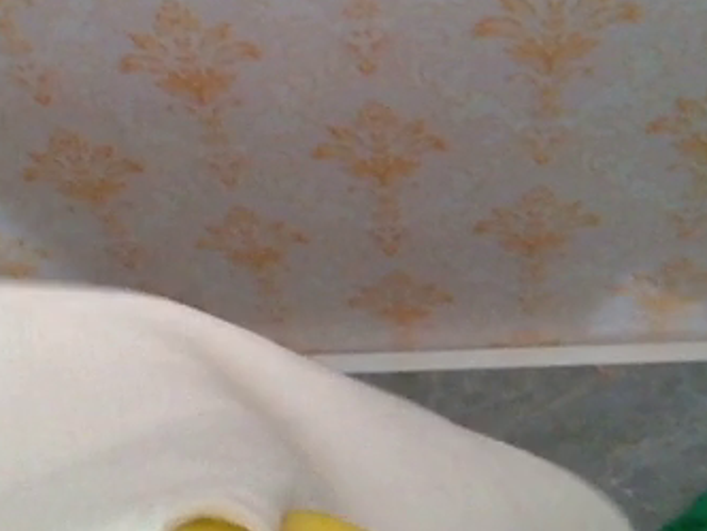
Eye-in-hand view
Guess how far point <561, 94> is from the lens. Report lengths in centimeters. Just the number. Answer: 34.6
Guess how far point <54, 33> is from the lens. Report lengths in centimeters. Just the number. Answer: 31.8
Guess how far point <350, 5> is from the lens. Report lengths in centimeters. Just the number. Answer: 30.9
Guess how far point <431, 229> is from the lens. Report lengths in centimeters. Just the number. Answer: 42.0
